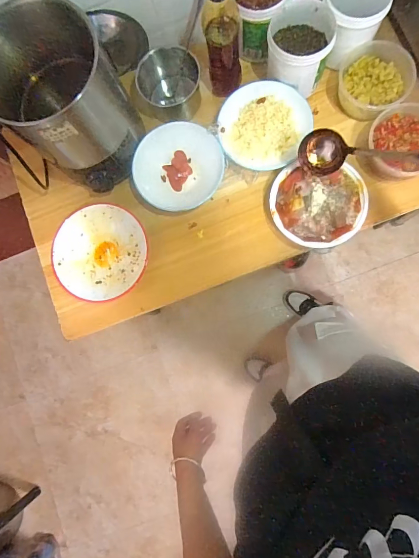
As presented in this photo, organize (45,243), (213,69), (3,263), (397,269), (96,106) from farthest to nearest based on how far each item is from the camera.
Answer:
(3,263) > (397,269) > (45,243) > (213,69) > (96,106)

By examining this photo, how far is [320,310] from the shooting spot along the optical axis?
1.128 meters

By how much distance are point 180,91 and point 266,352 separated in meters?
0.935

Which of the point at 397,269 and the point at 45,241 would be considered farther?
the point at 397,269

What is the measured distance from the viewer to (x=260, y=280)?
1405 millimetres

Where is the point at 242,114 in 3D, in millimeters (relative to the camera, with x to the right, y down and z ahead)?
(62, -313, 675)

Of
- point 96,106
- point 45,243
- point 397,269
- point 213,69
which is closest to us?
point 96,106

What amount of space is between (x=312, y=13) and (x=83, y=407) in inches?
56.22

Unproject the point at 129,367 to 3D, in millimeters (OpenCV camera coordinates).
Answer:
(-320, 355, 1420)

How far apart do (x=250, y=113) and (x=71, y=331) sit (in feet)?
1.817

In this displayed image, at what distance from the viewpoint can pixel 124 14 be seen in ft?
2.119

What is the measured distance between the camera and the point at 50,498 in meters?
1.432

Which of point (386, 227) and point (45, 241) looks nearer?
point (45, 241)

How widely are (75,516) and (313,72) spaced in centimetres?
170.4

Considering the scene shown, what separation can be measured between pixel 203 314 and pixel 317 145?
954 millimetres

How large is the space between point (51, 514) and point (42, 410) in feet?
1.368

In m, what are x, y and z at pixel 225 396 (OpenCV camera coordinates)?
(0.064, 0.469, 1.417)

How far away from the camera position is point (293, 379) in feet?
2.124

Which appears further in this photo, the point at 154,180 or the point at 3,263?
the point at 3,263

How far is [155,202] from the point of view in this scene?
665mm

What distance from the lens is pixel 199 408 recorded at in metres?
1.411

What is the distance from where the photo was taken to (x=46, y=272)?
0.716m

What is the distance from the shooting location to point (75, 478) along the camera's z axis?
1.426 metres
